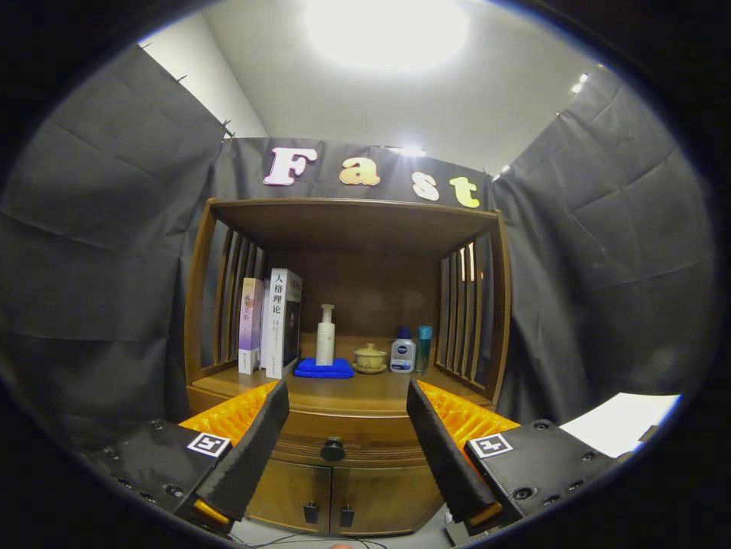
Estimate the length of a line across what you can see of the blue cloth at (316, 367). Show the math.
Real size ≈ 12.5 cm
Edge pixels: (296, 367), (352, 369)
Size in the image = √((352 − 296)² + (369 − 367)²) = 56 px
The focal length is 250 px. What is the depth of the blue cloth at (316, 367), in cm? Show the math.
Distance = focal length × real size / size in the image = 250 × 12.5 / 56 = 55.8 cm
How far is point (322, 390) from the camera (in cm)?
43.1
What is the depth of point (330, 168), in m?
1.347
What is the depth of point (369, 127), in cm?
197.7
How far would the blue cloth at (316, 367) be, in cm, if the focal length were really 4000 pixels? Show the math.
Distance = focal length × real size / size in the image = 4000 × 12.5 / 56 = 892.9 cm
